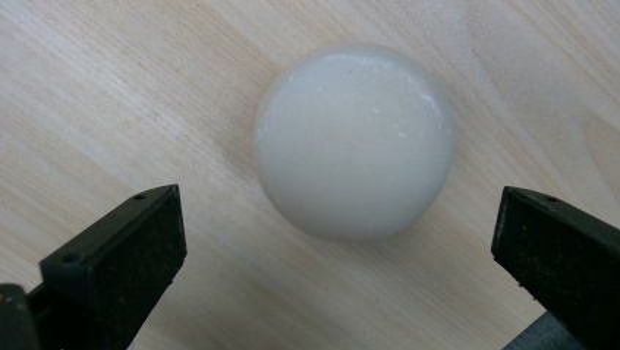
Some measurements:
What's the z-distance of the surface at (x=480, y=306) from the camera, in cm?
about 15.0 cm
Report the point-to-point distance between the surface at (x=480, y=306) and the white round soap at (x=352, y=139). (in cm)
about 11.3 cm
Depth to the surface at (x=482, y=150), please. (in cm)
about 13.3 cm
Need the closer of the surface at (x=280, y=63) and the white round soap at (x=352, y=139) to the camera.
the white round soap at (x=352, y=139)
Compute the norm of the vector from the surface at (x=482, y=150) to the surface at (x=178, y=328). (in cm)
about 16.3 cm
Does the surface at (x=506, y=72) or the surface at (x=260, y=153) sit farther from the camera?
the surface at (x=506, y=72)
